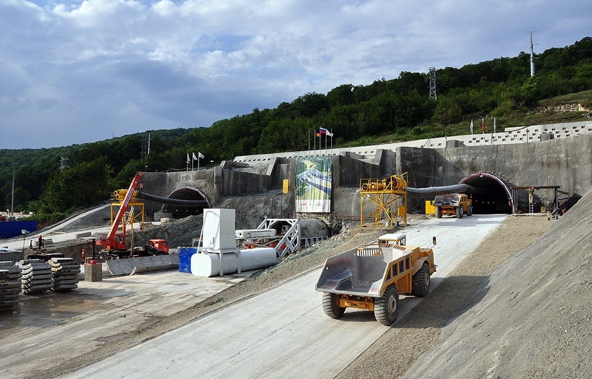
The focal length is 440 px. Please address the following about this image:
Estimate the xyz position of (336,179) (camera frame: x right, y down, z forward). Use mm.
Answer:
(3763, -919, 40719)

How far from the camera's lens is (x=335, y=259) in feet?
39.8

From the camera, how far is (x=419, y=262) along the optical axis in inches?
506

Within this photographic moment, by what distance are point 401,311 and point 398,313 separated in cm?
34

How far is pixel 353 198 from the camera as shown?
39.3 meters

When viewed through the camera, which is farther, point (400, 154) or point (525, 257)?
point (400, 154)

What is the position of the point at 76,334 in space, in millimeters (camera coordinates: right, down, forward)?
(-6637, 4393, 13195)

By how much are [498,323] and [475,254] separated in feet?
38.5

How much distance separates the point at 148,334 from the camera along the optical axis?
12.3m

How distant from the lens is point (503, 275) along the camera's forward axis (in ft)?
41.0

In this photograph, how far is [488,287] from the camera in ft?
40.0

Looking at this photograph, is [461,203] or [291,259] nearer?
[291,259]

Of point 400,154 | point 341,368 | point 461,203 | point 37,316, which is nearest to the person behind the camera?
point 341,368

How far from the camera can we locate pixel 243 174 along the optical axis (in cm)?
4934

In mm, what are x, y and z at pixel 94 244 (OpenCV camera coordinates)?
(-12230, 3324, 26469)

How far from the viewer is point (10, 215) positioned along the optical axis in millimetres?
67438

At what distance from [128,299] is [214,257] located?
5.09 meters

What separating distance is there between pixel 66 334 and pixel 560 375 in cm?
1322

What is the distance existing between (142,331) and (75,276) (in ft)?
26.5

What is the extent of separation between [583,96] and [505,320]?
3268 inches

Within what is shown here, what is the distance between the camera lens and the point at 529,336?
19.8 ft

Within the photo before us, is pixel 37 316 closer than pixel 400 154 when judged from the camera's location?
Yes

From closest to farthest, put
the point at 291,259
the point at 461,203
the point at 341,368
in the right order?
the point at 341,368, the point at 291,259, the point at 461,203
